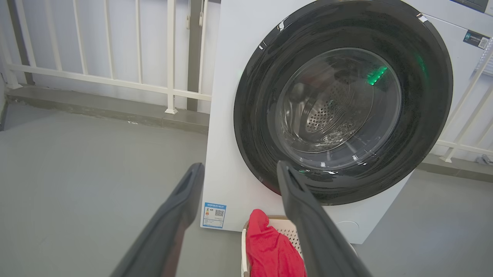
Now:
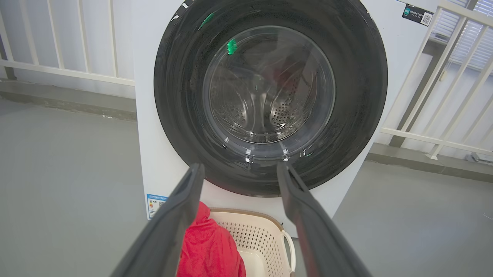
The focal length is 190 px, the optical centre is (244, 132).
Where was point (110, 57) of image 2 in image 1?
[136, 63]
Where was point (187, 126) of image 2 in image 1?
[258, 140]
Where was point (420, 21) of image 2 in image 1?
[477, 45]
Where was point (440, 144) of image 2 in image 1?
[455, 148]
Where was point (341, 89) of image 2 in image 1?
[407, 106]
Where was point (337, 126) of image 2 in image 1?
[399, 139]
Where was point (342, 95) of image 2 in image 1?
[407, 111]
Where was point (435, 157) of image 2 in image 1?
[449, 160]
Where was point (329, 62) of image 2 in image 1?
[399, 82]
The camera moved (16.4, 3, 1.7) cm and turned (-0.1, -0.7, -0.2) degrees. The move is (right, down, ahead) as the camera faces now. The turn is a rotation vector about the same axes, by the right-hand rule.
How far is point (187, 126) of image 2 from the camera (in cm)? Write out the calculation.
In image 1: (258, 140)
Lens distortion: small
Corrected for the turn = (258, 140) rotated by (0.1, 0.7, 0.2) degrees = (260, 140)
Disparity in x = 260 - 187 = 73 px
Pixels from centre = 260 - 244 = 16 px
Depth = (focal length * move right - pixels from centre * move ahead) / disparity = (190 * 16.4 - 16 * 1.7) / 73 = (3116 - 27.2) / 73 = 3088.8 / 73 = 42.3 cm
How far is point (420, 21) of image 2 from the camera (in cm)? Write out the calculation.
In image 1: (477, 45)
Lens distortion: too large to triangulate
Depth: about 34.4 cm
